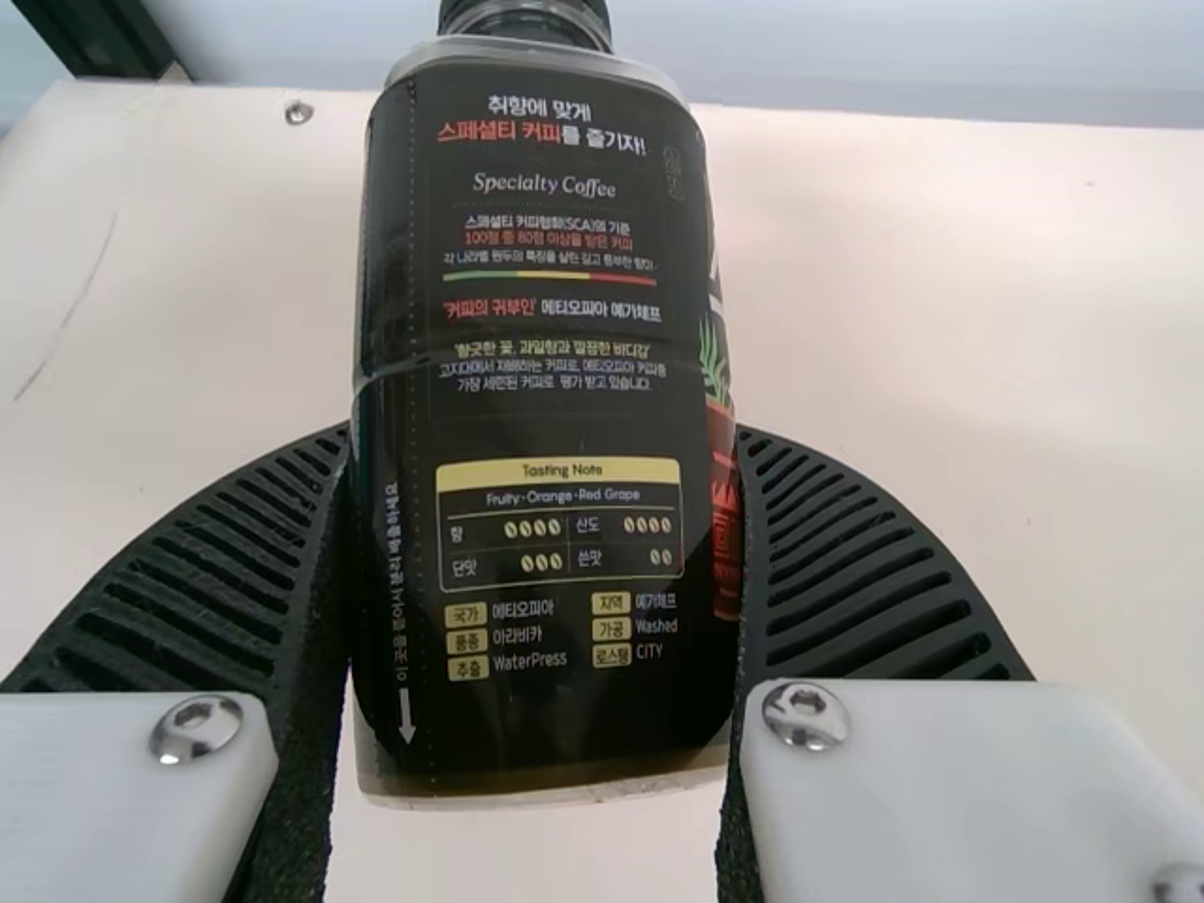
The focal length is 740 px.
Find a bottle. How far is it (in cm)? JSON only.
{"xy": [546, 490], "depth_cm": 9.2}
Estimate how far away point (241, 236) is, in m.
0.327
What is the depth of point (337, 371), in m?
0.282
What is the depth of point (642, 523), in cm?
9.4
